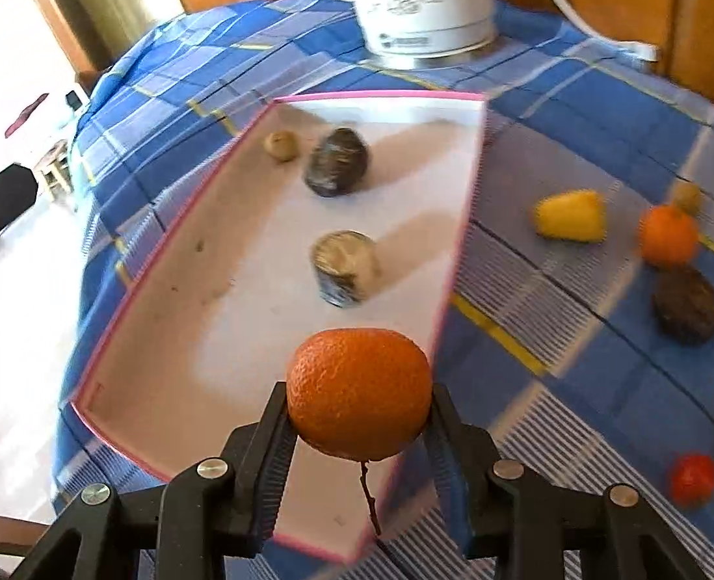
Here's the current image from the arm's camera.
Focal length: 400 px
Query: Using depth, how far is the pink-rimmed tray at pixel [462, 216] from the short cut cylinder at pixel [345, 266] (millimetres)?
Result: 65 millimetres
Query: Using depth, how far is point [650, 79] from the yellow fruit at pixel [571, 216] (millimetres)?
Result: 271 millimetres
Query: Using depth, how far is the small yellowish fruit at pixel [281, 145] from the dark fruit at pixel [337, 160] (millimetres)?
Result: 70 millimetres
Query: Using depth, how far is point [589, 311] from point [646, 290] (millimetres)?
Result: 42 millimetres
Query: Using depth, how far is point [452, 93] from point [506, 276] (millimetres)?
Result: 149 millimetres
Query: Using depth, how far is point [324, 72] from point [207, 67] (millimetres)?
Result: 275 millimetres
